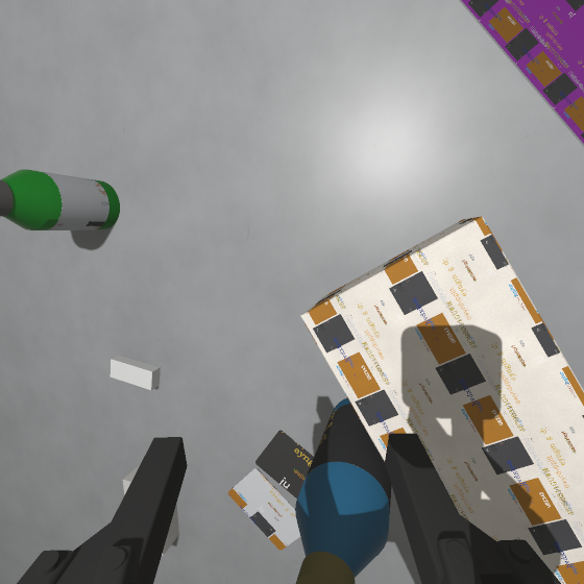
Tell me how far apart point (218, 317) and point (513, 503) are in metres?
0.285

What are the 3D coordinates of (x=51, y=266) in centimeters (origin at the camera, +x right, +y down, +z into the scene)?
(-29.0, -3.1, 43.1)

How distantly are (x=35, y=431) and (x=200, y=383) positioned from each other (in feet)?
0.931

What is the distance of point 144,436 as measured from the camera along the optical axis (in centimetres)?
43.2

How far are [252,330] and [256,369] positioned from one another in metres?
0.042

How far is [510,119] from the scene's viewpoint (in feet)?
0.879

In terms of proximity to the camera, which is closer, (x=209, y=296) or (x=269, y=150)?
(x=269, y=150)

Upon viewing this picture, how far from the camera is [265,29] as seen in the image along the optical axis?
0.310 meters

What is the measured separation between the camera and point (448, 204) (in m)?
0.290

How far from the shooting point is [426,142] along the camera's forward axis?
287 mm

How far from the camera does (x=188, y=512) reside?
43.1 cm

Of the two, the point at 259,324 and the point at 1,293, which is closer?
the point at 259,324

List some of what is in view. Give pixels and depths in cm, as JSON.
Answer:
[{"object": "block", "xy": [135, 372], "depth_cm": 40.1}, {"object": "card", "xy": [286, 462], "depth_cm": 37.6}, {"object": "bottle", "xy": [343, 503], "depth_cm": 21.6}, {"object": "box", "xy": [467, 386], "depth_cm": 23.1}]

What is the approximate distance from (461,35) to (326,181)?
14.4 cm

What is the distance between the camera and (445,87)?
0.277 meters

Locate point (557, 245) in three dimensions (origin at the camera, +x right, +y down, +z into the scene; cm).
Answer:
(20.2, -3.5, 27.2)

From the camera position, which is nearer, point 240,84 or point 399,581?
point 240,84

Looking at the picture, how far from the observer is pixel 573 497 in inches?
8.77
